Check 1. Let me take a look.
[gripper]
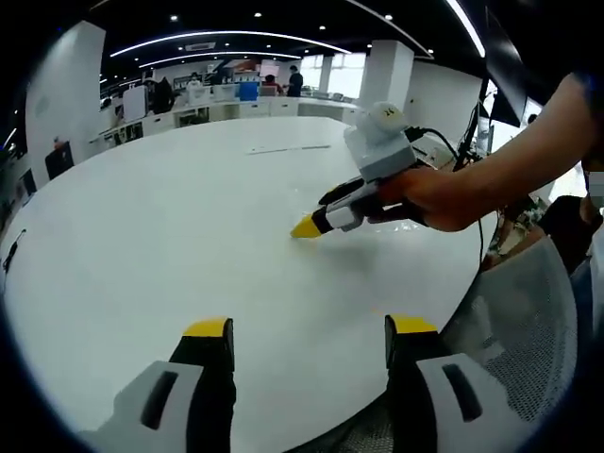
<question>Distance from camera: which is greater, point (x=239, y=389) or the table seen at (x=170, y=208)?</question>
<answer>table seen at (x=170, y=208)</answer>
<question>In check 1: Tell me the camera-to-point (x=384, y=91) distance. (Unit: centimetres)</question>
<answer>330.4</answer>
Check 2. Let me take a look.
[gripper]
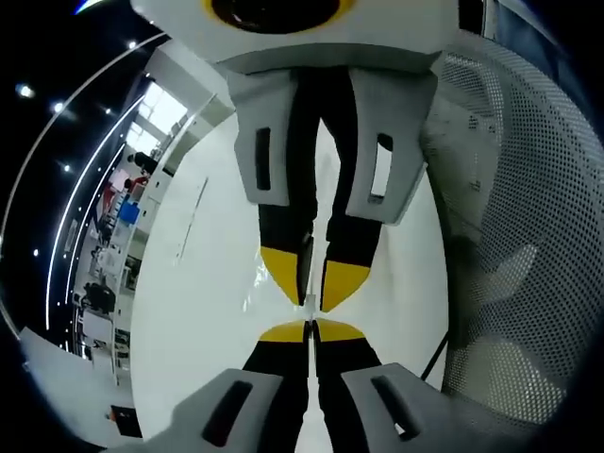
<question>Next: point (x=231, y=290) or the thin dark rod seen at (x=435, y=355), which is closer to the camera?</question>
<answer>thin dark rod seen at (x=435, y=355)</answer>
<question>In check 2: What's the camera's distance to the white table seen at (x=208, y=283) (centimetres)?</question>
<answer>35.6</answer>
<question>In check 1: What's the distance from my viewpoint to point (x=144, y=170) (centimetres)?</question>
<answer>41.7</answer>
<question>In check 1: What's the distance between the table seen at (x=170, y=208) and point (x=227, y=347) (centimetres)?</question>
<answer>32.5</answer>
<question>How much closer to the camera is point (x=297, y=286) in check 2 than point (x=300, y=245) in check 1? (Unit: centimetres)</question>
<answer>15.8</answer>
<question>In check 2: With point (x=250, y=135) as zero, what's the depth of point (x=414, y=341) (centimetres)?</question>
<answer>7.0</answer>
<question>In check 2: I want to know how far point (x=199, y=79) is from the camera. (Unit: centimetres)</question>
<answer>275.1</answer>
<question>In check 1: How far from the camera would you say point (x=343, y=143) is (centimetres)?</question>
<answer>72.2</answer>
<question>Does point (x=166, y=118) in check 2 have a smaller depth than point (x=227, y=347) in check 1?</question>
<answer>No.</answer>
